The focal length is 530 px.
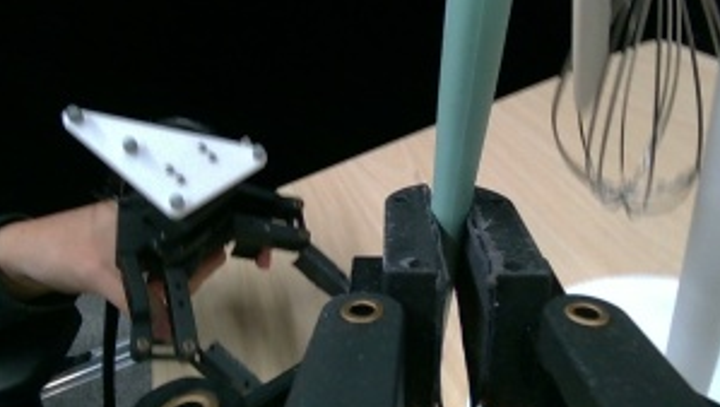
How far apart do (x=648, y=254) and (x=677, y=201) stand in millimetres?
62

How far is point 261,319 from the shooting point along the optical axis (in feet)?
1.31

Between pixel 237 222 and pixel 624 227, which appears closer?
pixel 237 222

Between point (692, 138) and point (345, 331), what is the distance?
1.567 feet

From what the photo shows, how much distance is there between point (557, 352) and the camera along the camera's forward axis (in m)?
0.06

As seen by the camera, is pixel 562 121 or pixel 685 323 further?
pixel 562 121

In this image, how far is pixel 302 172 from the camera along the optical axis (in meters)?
1.27

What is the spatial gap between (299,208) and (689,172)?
303mm

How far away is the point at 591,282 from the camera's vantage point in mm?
335

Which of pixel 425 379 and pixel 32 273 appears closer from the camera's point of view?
pixel 425 379

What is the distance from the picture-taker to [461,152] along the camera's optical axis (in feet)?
0.26

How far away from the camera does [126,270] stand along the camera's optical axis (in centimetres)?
27.7

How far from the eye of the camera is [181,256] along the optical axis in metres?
0.29

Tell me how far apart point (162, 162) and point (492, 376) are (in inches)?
8.40

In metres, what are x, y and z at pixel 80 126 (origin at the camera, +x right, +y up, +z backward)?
(-0.125, 0.035, -0.241)

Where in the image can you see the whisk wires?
(629, 140)

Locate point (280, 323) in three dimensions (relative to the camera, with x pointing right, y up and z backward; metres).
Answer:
(-0.057, -0.088, -0.390)

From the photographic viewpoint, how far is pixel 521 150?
0.48 m
